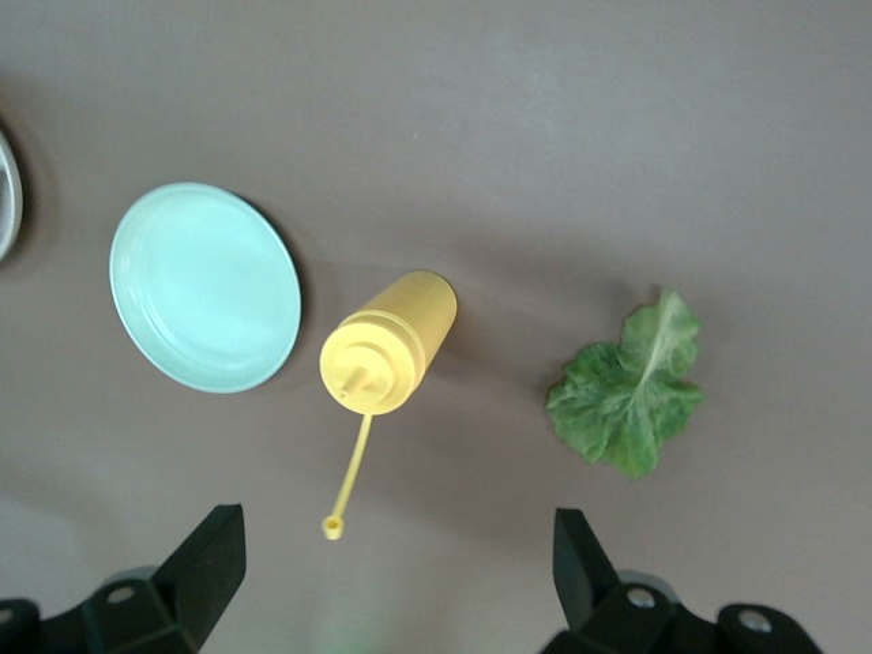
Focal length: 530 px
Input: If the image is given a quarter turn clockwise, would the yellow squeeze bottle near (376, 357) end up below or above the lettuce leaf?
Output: Above
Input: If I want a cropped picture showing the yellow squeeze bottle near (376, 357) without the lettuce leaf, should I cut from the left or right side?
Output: Right
